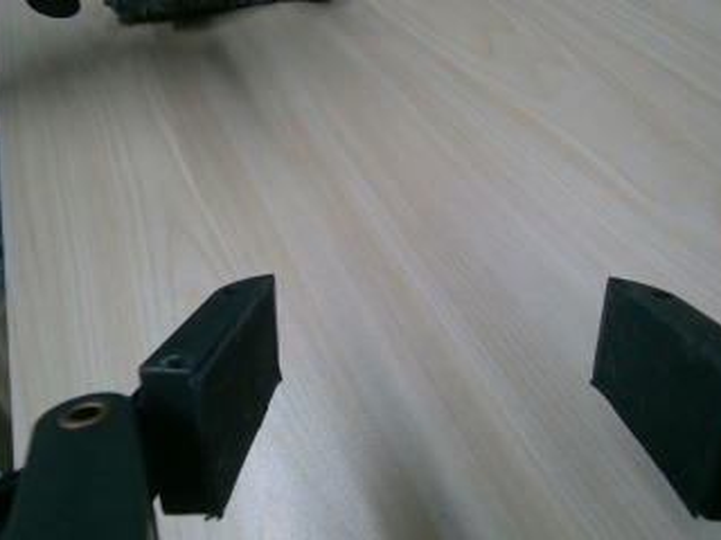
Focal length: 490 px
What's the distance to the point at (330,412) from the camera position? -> 150 millimeters
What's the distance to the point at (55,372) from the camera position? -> 177 millimeters
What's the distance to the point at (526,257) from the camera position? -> 168 millimeters
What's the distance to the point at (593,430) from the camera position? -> 132 millimeters
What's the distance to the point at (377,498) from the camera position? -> 134 millimeters
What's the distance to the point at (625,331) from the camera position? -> 89 millimeters
